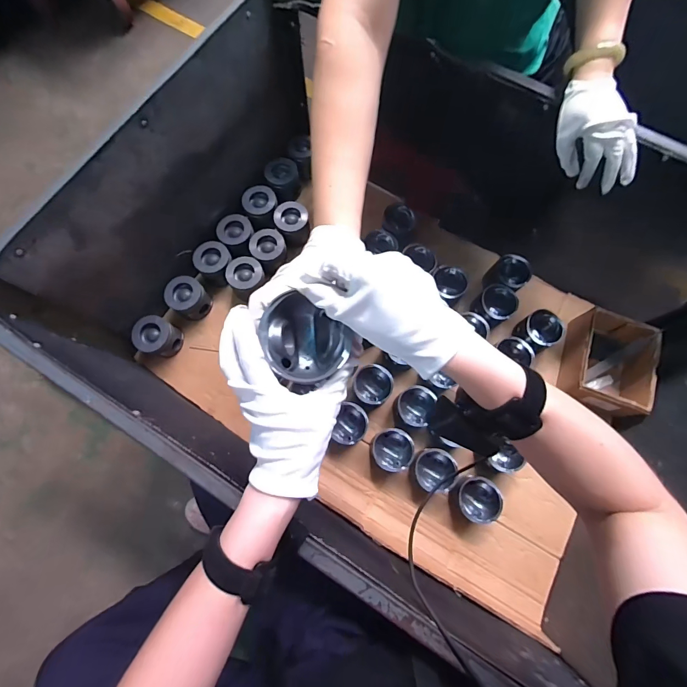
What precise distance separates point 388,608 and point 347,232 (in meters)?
0.402

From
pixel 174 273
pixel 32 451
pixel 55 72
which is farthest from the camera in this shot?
pixel 55 72

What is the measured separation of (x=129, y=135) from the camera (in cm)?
57.3

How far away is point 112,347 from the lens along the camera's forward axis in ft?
2.647

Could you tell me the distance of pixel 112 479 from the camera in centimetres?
102.3

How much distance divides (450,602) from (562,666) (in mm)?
171

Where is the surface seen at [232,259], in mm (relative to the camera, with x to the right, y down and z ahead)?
(-267, -201, 857)

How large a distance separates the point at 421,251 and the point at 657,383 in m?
0.569

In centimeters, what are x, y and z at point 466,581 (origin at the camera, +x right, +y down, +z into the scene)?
(23.9, 46.4, 69.4)

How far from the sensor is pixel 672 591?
0.224 meters

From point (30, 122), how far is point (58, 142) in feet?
0.300

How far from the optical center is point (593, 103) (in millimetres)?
525

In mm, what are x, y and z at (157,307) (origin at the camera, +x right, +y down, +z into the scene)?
(-449, -88, 861)

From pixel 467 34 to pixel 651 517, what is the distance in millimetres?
691

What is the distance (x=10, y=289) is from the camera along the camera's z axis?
54.4cm

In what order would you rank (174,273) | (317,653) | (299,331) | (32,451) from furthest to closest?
(32,451) > (174,273) > (317,653) > (299,331)

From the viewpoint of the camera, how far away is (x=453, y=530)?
73.7 cm

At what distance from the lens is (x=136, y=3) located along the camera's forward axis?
157.7 cm

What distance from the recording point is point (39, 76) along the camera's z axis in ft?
5.223

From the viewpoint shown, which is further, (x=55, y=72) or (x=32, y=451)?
(x=55, y=72)

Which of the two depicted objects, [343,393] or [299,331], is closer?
[343,393]

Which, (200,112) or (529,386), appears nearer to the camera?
(529,386)

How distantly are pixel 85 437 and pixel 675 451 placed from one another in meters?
1.450
